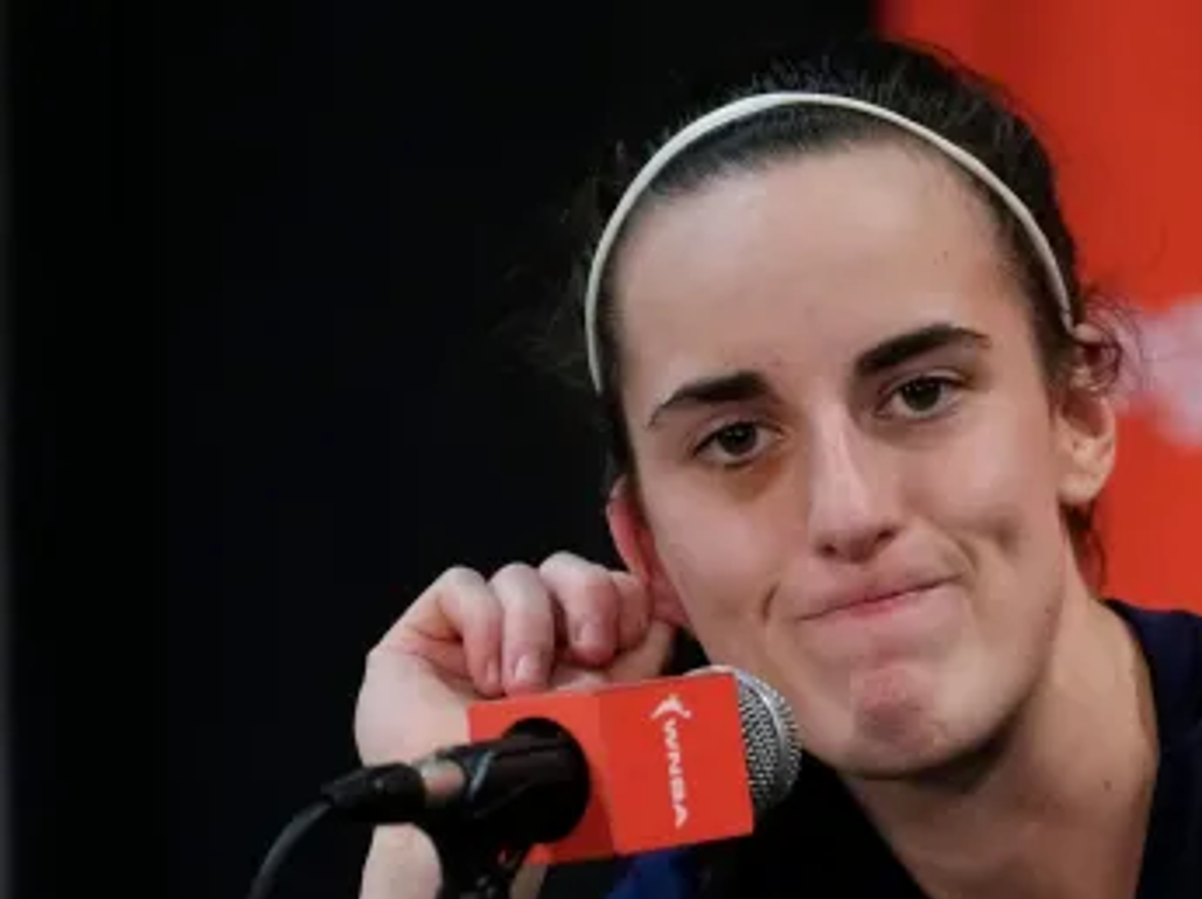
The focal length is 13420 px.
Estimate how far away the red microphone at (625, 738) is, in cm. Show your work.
Opposite edges: (334, 810), (797, 744)
Real span across the view ≈ 13.4 cm
Span in the image = sqrt((797 - 334)^2 + (810 - 744)^2) = 468 px
Depth = focal length * real span / span in the image = 13420 * 13.4 / 468 = 384.2 cm
